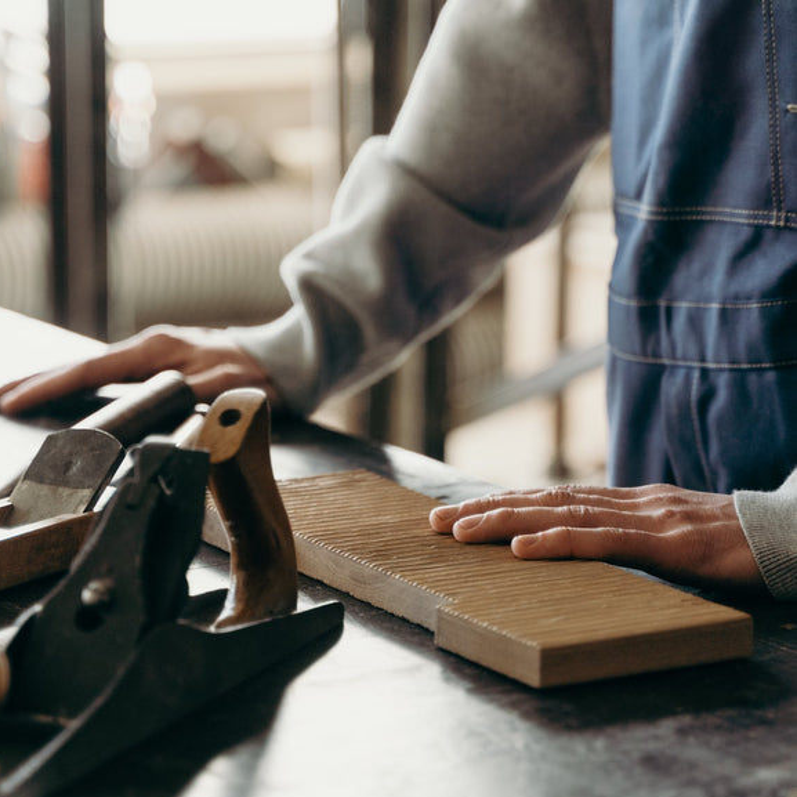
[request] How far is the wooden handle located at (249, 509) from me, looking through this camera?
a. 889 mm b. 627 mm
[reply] a
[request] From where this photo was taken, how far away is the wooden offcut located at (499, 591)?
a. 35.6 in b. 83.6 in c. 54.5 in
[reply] a
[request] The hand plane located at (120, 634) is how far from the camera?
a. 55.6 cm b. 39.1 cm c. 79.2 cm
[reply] c
